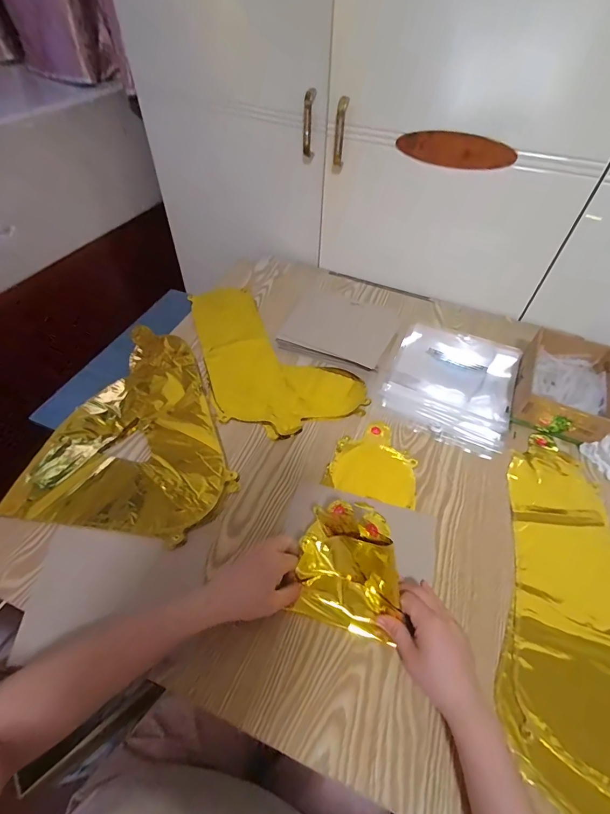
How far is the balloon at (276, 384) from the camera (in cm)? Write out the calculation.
Edges: (193, 296), (348, 416)
Actual span ≈ 35.7 cm
Apparent span = √((348 - 193)² + (416 - 296)²) = 196 px
Focal length ≈ 370 px
Distance = focal length × actual span / apparent span = 370 × 35.7 / 196 = 67.4 cm
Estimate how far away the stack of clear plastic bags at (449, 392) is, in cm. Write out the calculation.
Edges: (379, 391), (508, 431)
Actual span ≈ 23.5 cm
Apparent span = √((508 - 379)² + (431 - 391)²) = 135 px
Distance = focal length × actual span / apparent span = 370 × 23.5 / 135 = 64.4 cm
